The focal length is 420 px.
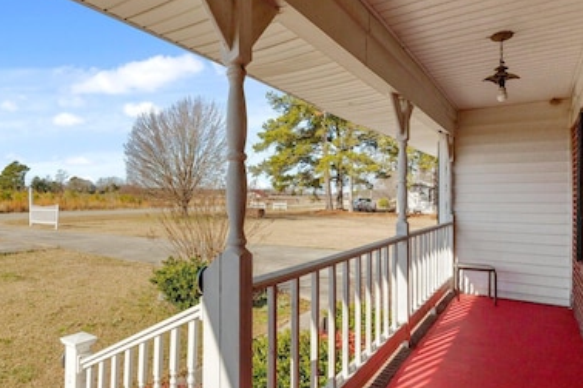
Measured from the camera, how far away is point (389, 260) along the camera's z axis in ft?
10.9

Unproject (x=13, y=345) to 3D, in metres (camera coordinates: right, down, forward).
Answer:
(-3.19, 1.75, 4.24)

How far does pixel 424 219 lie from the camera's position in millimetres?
19155

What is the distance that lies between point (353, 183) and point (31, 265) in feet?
51.6

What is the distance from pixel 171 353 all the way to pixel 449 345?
108 inches

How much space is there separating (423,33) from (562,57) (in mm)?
1393

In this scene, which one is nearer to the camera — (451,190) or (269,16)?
(269,16)

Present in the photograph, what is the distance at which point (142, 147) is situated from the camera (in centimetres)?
692

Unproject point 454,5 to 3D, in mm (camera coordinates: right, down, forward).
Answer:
(886, -1074, 2585)

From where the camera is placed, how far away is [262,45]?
266 cm

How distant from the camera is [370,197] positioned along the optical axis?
2440cm

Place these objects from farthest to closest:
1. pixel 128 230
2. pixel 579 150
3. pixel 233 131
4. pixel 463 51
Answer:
pixel 128 230
pixel 579 150
pixel 463 51
pixel 233 131

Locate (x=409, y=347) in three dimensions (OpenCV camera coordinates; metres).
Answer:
(0.92, 1.26, 3.67)

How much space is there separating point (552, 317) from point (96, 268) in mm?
7305

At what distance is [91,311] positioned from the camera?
18.2 ft

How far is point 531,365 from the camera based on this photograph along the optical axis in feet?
11.0

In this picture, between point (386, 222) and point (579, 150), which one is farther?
point (386, 222)

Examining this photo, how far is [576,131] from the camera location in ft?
15.6

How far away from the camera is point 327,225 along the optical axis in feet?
55.3

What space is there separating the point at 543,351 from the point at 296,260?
5.65m

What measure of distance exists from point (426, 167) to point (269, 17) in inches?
827

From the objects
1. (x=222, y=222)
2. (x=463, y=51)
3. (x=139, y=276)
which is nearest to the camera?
(x=463, y=51)

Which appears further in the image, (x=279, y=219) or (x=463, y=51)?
(x=279, y=219)
